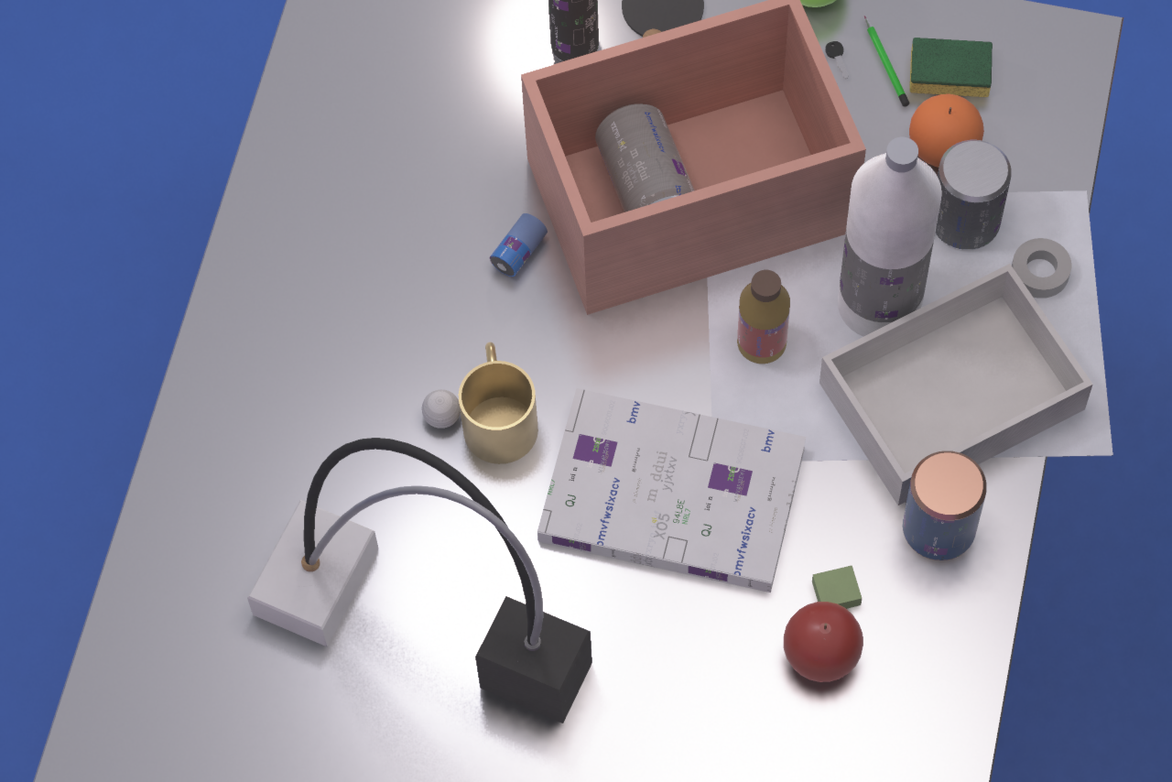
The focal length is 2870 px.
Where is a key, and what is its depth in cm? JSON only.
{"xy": [837, 55], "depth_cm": 313.4}
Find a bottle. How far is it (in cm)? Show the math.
Position in the image: (888, 238)
Edges: (846, 232), (932, 242)
Span in pixels = √((932 - 846)² + (242 - 232)²) = 87 px
True span ≈ 8.4 cm
Distance = focal length · true span / span in pixels = 2870 · 8.4 / 87 = 277.1 cm
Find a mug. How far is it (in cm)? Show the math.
Position in the image: (498, 410)
Edges: (492, 342), (503, 463)
Span in pixels = √((503 - 492)² + (463 - 342)²) = 121 px
True span ≈ 12.4 cm
Distance = focal length · true span / span in pixels = 2870 · 12.4 / 121 = 294.1 cm
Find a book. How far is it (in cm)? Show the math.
Position in the image: (672, 490)
Edges: (555, 463), (789, 515)
Span in pixels = √((789 - 555)² + (515 - 463)²) = 240 px
True span ≈ 24.1 cm
Distance = focal length · true span / span in pixels = 2870 · 24.1 / 240 = 288.2 cm
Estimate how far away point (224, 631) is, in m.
2.861
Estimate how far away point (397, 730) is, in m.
2.812
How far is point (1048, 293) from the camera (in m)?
2.994
